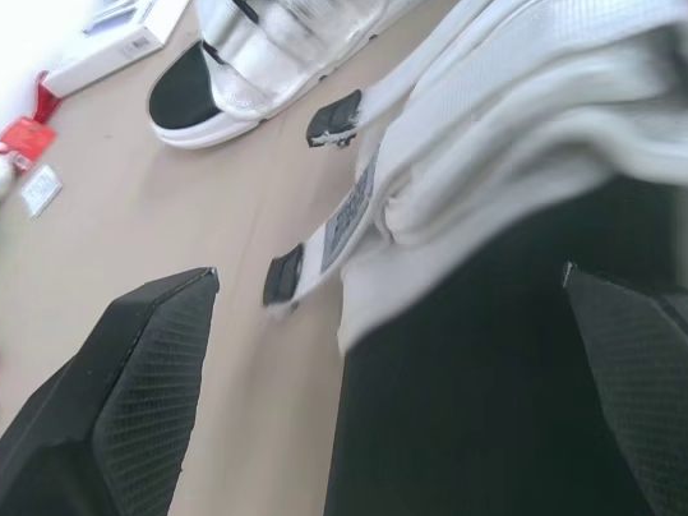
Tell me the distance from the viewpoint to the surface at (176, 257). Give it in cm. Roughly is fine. Somewhere near 25 cm.
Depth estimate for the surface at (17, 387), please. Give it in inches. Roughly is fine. The depth is 11 in.
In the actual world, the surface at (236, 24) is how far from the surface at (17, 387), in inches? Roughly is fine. Best guess: 9 in.
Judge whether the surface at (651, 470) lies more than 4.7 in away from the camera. nope
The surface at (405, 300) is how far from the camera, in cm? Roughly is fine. Estimated at 14 cm.
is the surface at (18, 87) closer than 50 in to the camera yep
